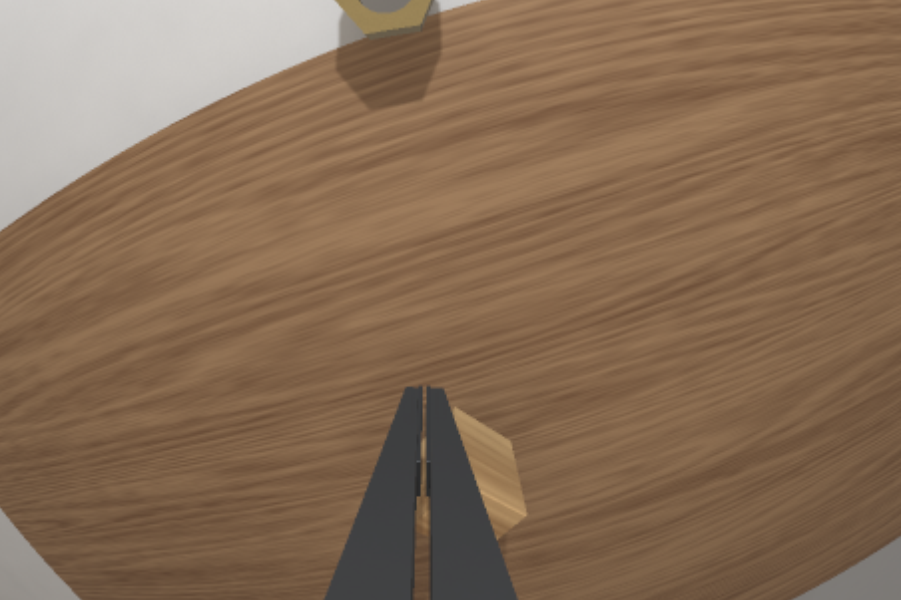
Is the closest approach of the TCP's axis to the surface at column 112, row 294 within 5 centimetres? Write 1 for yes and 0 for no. 0
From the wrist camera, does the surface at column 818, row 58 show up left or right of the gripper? Right.
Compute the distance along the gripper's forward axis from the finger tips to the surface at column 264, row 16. Around 3.7 centimetres.
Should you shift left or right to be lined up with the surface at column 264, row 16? Left.
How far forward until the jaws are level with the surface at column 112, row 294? Around 3.2 centimetres.
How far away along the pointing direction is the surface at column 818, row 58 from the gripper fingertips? Around 3.5 centimetres.
